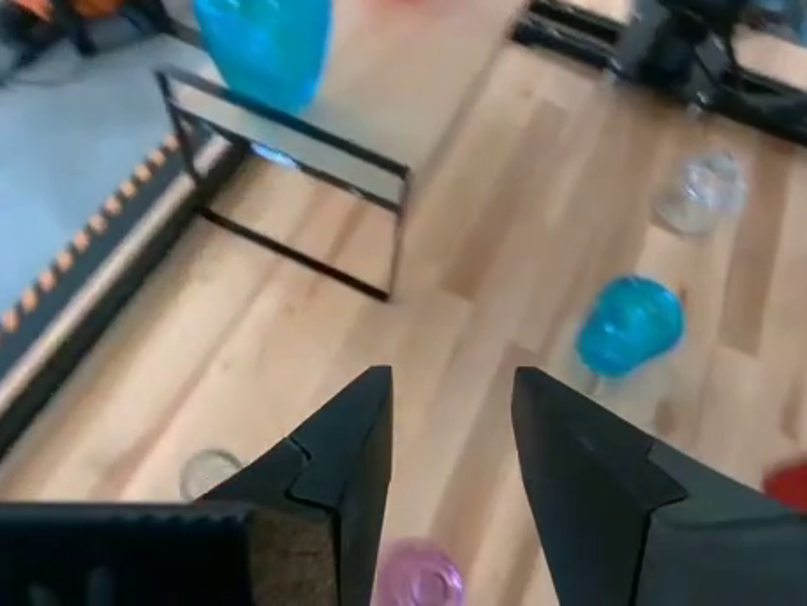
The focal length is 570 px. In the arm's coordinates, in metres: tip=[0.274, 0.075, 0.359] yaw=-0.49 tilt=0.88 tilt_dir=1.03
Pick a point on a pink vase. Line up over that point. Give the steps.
Pink vase: pixel (422, 578)
Going straight down, the gripper lands at: (392, 567)
Gap right in the image ≈ 0.021 m
Gap up in the image ≈ -0.008 m
Image right, in the arm's axes = (cos(yaw), sin(yaw)) = (cos(-0.49), sin(-0.49)) = (0.882, -0.471)
Image up, in the arm's axes = (-sin(yaw), cos(yaw)) = (0.471, 0.882)
Move = gap right × image right + gap up × image up = 0.021 × (0.882, -0.471) + (-0.008) × (0.471, 0.882) = (0.015, -0.017) m
Target = tip + move = (0.274, 0.075) + (0.015, -0.017) = (0.289, 0.058) m
Length of the move = √(0.015² + (-0.017)²) = 0.023 m
Lined up before moving (within 0.02 m)? 0.023 ≥ 0.02, so no
